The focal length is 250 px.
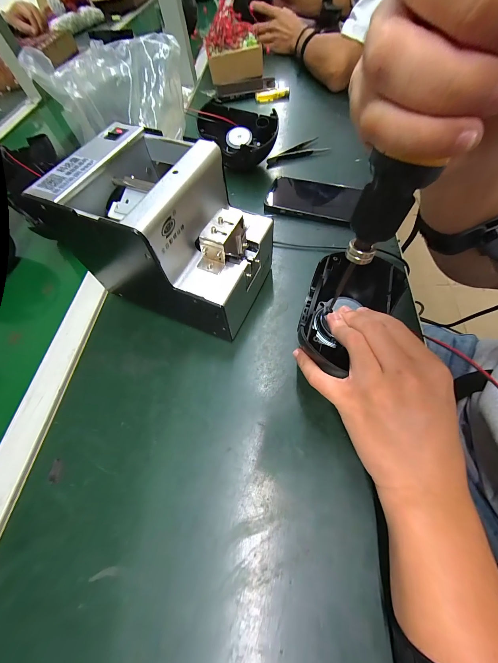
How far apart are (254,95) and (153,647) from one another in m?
0.883

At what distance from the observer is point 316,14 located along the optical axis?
2.610 feet

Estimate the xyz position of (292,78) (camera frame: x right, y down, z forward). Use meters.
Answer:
(0.109, -0.625, 0.600)

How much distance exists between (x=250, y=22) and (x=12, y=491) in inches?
42.05

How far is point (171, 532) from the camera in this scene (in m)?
0.217

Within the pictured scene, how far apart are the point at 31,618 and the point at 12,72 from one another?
113.0 centimetres

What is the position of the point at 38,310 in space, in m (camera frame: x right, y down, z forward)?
(-0.362, -0.036, 0.433)

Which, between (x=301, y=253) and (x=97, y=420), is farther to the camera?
(x=301, y=253)

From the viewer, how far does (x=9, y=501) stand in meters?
0.235

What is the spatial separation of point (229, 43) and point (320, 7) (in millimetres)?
461

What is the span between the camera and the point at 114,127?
0.242 m

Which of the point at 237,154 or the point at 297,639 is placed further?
the point at 237,154

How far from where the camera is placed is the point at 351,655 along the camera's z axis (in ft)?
0.582

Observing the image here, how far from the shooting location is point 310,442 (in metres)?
0.236

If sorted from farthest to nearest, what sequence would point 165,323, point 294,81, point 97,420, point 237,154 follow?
point 294,81 > point 237,154 > point 165,323 > point 97,420

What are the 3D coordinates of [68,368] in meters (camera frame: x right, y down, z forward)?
(-0.211, 0.043, 0.295)

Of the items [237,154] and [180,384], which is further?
[237,154]

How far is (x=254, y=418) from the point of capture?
0.827ft

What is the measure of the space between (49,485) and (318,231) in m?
0.433

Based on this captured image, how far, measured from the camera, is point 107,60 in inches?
10.72

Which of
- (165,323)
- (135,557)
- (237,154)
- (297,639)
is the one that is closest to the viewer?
(297,639)

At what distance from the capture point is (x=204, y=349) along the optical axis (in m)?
0.291

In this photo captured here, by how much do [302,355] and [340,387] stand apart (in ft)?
0.146
